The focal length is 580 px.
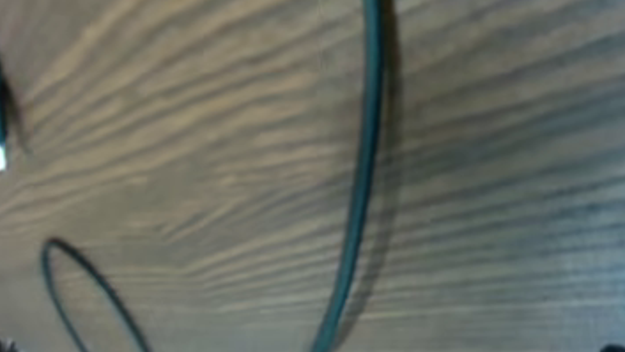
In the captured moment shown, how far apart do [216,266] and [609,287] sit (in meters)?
0.136

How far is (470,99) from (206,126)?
0.087m

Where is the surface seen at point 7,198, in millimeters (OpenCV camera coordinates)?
(-174, 13, 327)

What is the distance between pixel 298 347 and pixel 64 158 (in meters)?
0.133

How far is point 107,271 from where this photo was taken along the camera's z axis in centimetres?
28.3

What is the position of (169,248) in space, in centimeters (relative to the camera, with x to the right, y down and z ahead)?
(-5.7, 2.9, 23.0)

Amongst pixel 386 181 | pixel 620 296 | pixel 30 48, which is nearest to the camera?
pixel 620 296

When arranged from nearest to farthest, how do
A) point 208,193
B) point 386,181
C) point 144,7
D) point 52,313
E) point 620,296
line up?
1. point 620,296
2. point 386,181
3. point 144,7
4. point 208,193
5. point 52,313

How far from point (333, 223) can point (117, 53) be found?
3.59 inches

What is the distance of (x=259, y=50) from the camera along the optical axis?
145 millimetres

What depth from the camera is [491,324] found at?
14.1cm

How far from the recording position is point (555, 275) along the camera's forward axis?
0.403 feet

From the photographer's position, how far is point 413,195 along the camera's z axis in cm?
13.7

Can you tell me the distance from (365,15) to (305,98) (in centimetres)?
3.1

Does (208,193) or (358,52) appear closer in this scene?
(358,52)

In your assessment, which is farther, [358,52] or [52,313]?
[52,313]

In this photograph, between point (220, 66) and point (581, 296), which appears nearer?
point (581, 296)

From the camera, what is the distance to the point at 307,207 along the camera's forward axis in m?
0.164

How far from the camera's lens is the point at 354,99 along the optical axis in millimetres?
134

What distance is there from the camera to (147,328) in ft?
0.942

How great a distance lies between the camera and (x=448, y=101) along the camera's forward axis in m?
0.118

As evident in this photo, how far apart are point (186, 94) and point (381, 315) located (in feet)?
0.286

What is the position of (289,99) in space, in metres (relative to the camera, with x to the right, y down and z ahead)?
(-0.006, -0.020, 0.147)
